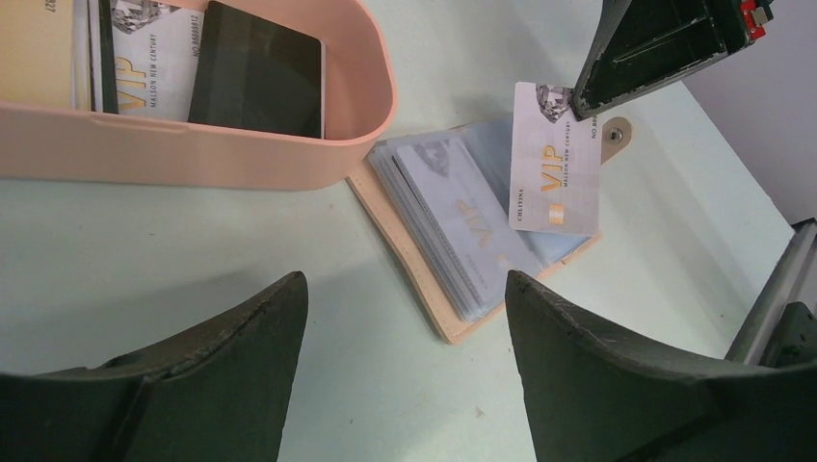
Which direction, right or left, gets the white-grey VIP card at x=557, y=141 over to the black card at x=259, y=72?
Left.
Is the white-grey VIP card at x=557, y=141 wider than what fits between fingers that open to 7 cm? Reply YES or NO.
NO.
